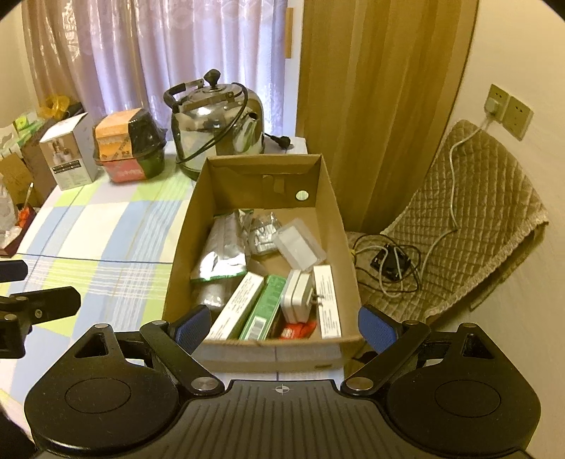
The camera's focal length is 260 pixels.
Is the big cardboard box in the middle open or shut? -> Open at the top
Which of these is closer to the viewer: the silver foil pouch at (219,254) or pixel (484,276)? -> the silver foil pouch at (219,254)
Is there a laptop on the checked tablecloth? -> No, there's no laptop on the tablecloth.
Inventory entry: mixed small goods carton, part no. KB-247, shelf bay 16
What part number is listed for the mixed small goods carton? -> KB-247
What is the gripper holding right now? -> Nothing, it's empty
